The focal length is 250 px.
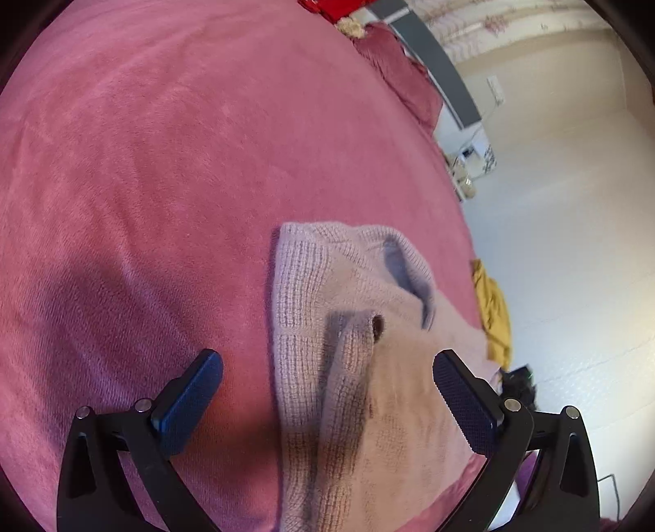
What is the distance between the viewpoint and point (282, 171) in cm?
17.4

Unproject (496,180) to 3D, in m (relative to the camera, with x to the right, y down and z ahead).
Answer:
(1.405, -0.829, 1.662)

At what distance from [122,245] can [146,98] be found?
100 millimetres

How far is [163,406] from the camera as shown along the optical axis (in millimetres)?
57

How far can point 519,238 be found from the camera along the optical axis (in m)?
1.451

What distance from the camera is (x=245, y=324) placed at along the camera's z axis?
0.384 ft

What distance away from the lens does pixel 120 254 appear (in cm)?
7.7

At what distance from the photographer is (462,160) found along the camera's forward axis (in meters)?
1.544

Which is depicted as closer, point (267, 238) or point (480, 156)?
point (267, 238)

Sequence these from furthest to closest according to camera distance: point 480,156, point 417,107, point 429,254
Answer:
point 480,156, point 417,107, point 429,254

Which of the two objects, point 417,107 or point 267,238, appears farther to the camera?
point 417,107

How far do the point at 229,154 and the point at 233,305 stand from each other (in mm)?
96

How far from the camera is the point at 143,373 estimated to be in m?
0.073

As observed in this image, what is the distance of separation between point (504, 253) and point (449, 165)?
756 millimetres

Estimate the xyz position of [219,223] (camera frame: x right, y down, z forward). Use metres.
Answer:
(-0.057, -0.030, 0.122)

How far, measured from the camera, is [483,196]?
1.725 meters

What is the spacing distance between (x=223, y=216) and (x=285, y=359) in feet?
0.267
